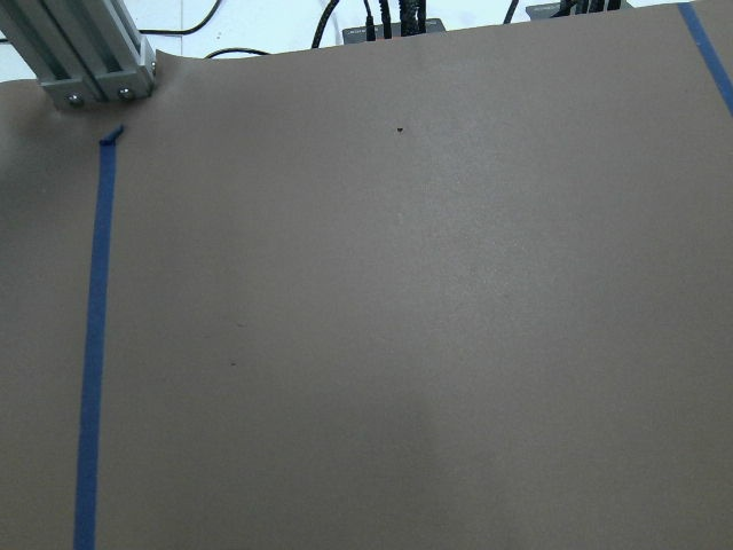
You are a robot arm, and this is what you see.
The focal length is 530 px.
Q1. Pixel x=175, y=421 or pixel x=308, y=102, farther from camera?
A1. pixel x=308, y=102

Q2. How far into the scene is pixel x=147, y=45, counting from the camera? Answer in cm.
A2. 34.7

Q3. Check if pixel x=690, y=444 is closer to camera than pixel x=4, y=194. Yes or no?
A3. Yes.

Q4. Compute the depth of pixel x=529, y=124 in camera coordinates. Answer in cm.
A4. 34.0

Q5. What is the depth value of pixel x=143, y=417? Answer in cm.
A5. 27.2

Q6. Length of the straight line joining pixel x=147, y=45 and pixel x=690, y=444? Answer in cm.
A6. 39.3

